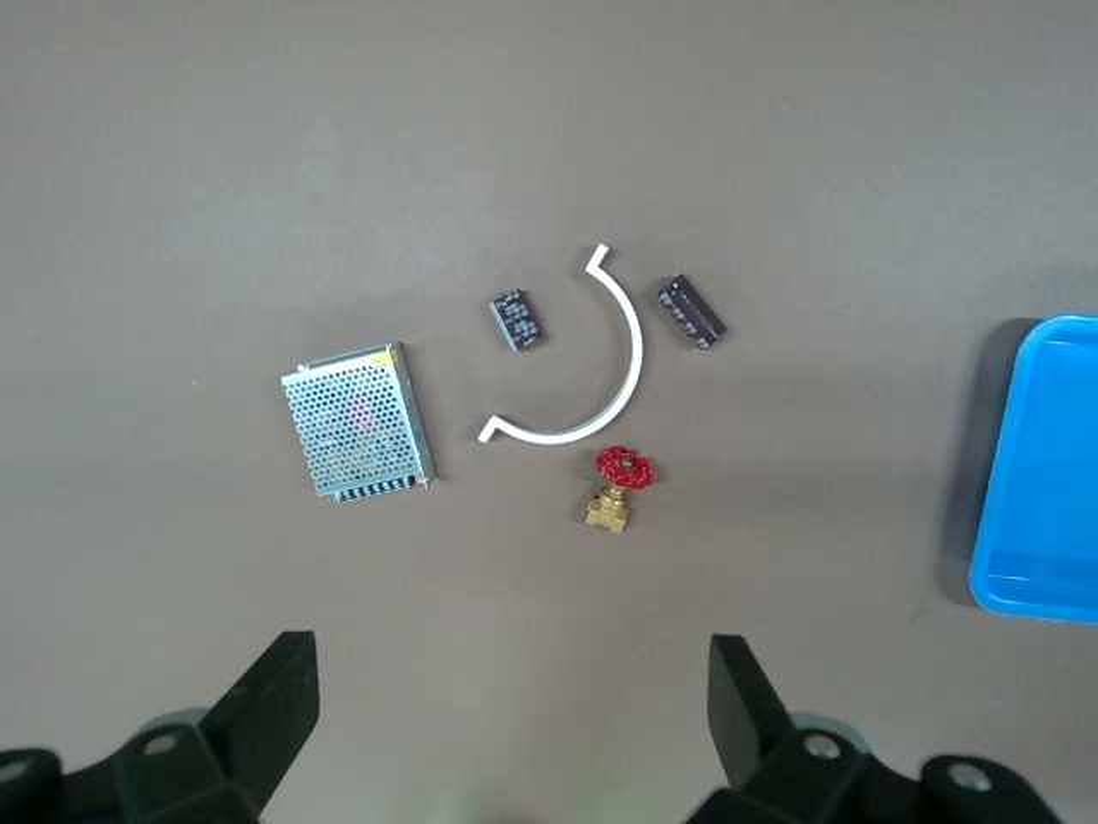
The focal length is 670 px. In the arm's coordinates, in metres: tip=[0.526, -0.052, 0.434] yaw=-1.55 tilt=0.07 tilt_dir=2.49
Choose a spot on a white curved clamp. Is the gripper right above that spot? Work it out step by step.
White curved clamp: pixel (577, 433)
Spot straight below the gripper: (564, 418)
Error right in the picture: about 0.011 m
Error up in the picture: about -0.010 m
Picture right, in the arm's axes = (cos(yaw), sin(yaw)) = (cos(-1.55), sin(-1.55)) = (0.021, -1.000)
Picture up, in the arm's axes = (-sin(yaw), cos(yaw)) = (1.000, 0.021)
Move = error right * picture right + error up * picture up = 0.011 * (0.021, -1.000) + (-0.010) * (1.000, 0.021) = (-0.010, -0.011) m
Goal = tip + move = (0.526, -0.052) + (-0.010, -0.011) = (0.516, -0.063) m
Length of the move = sqrt((-0.010)^2 + (-0.011)^2) = 0.015 m
Lined up (within 0.02 m)? 0.015 < 0.02, so yes
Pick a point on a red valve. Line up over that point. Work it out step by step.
Red valve: pixel (620, 464)
Spot straight below the gripper: (564, 418)
Error right in the picture: about 0.047 m
Error up in the picture: about -0.037 m
Picture right, in the arm's axes = (cos(yaw), sin(yaw)) = (cos(-1.55), sin(-1.55)) = (0.021, -1.000)
Picture up, in the arm's axes = (-sin(yaw), cos(yaw)) = (1.000, 0.021)
Move = error right * picture right + error up * picture up = 0.047 * (0.021, -1.000) + (-0.037) * (1.000, 0.021) = (-0.036, -0.048) m
Goal = tip + move = (0.526, -0.052) + (-0.036, -0.048) = (0.490, -0.100) m
Length of the move = sqrt((-0.036)^2 + (-0.048)^2) = 0.060 m
Lined up already (within 0.02 m)? 0.060 >= 0.02, so no
